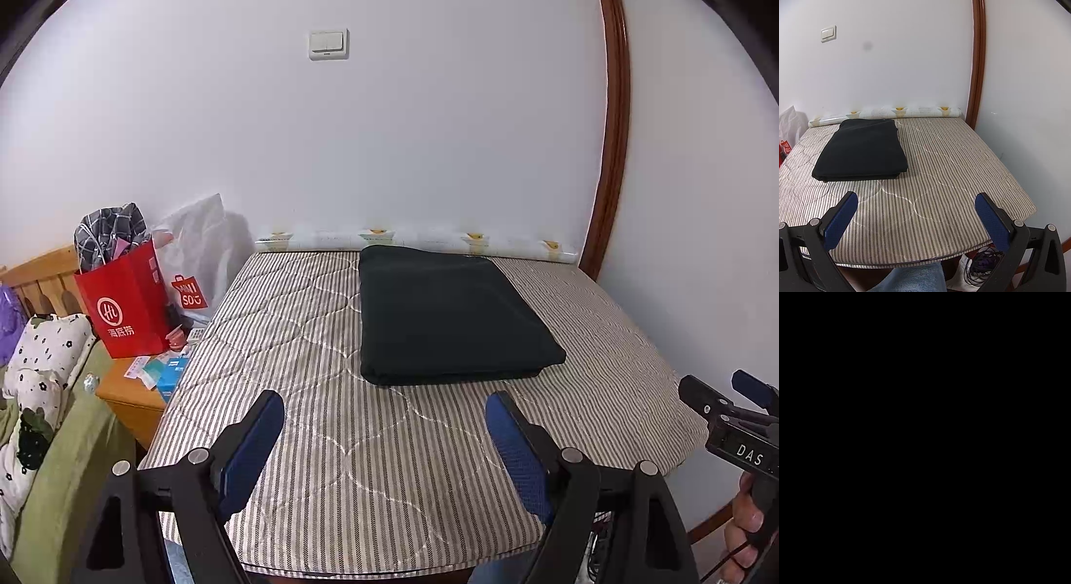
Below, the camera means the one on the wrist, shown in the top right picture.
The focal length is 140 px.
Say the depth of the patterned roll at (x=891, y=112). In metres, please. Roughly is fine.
About 0.71 m from the camera.
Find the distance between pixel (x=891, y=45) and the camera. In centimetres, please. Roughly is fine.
Pixel (x=891, y=45) sits about 55 cm away.
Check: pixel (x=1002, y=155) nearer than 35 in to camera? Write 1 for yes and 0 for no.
1
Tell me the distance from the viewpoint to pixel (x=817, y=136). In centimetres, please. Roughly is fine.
Estimated at 55 cm.
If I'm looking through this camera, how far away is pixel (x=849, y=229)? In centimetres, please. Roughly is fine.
I'd estimate 24 cm.
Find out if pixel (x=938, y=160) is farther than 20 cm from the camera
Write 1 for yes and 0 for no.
1
